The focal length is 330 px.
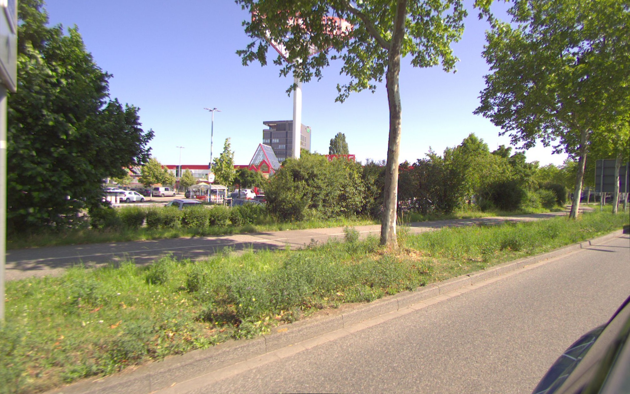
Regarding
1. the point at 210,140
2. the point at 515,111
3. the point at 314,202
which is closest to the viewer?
the point at 314,202

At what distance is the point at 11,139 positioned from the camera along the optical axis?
782 cm

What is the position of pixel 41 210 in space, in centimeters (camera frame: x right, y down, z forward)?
(-700, 44, 846)

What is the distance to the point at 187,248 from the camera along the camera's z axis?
8168mm

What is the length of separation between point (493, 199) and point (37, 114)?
3420 cm

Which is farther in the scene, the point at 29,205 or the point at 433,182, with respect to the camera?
the point at 433,182

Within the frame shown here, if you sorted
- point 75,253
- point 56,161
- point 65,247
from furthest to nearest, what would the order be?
1. point 56,161
2. point 65,247
3. point 75,253

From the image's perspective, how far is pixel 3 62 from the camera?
9.35 feet

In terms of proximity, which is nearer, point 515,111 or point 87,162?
point 87,162

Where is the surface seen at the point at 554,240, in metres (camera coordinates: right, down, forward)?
(6.91, 1.29, 9.24)

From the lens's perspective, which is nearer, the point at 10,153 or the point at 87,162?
the point at 10,153

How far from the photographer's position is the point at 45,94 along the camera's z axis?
28.2 ft

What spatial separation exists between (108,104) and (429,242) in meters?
9.72

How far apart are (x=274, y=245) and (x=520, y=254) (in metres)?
5.87

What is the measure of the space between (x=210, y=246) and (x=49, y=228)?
4.55 meters

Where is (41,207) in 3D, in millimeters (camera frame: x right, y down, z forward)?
(-7867, 415, 9529)

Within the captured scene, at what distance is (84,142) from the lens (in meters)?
8.87

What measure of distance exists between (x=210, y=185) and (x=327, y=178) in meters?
31.9

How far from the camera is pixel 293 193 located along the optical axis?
46.1 ft

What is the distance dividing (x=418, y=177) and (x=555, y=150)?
16.8 meters

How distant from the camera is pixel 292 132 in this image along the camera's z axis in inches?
1483

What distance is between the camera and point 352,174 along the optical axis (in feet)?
54.0

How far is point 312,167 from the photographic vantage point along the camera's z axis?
14643 millimetres
